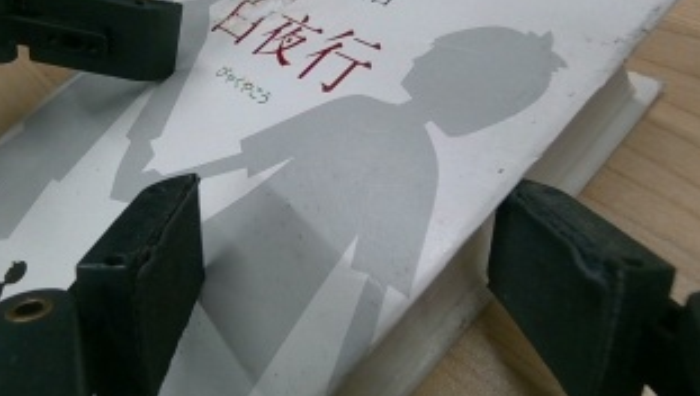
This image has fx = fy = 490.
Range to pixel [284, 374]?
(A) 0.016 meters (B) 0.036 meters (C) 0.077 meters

(C) 0.077 meters

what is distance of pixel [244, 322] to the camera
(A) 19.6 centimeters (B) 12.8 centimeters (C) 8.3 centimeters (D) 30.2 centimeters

(C) 8.3 centimeters

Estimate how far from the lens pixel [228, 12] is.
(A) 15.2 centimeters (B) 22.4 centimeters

(A) 15.2 centimeters

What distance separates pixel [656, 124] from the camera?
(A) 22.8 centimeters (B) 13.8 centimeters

(B) 13.8 centimeters

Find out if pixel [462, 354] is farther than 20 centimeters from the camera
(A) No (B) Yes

(A) No

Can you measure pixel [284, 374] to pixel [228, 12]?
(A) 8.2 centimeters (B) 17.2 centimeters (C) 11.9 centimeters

(C) 11.9 centimeters

